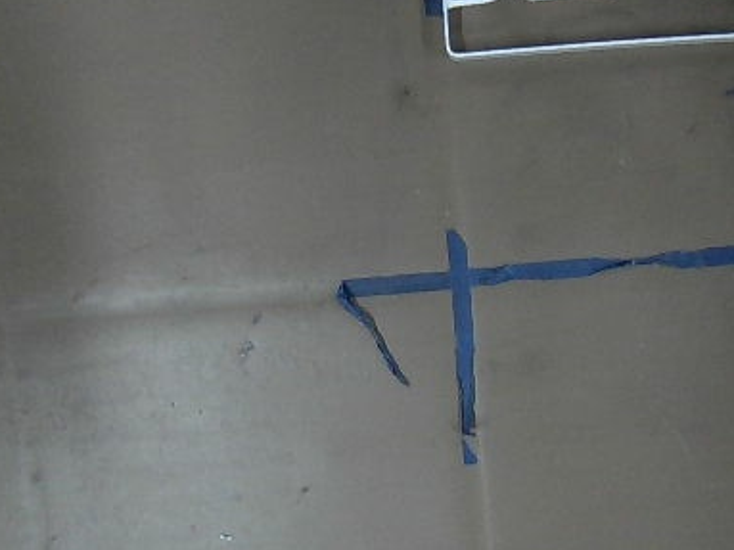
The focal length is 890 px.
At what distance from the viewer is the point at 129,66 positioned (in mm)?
474

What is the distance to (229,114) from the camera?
47.1cm

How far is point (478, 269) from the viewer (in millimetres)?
466

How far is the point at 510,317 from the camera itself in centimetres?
46.6

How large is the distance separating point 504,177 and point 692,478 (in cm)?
18.9

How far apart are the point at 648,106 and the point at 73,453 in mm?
360

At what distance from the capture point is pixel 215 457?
1.611 feet

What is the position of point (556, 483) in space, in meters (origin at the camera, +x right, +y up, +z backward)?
(0.102, -0.113, -0.473)

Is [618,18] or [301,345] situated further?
[301,345]

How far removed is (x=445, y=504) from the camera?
1.575 ft

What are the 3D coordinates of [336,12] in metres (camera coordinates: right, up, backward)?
(-0.015, 0.133, -0.460)

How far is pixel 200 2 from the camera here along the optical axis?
467mm

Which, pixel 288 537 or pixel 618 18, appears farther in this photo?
pixel 288 537

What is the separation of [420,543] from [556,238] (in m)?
0.182

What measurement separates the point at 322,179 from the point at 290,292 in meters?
0.062

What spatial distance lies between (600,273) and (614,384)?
60 millimetres

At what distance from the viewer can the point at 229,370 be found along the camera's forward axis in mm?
485

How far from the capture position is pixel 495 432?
473mm

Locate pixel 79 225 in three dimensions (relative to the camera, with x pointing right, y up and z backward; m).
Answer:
(-0.153, 0.026, -0.485)
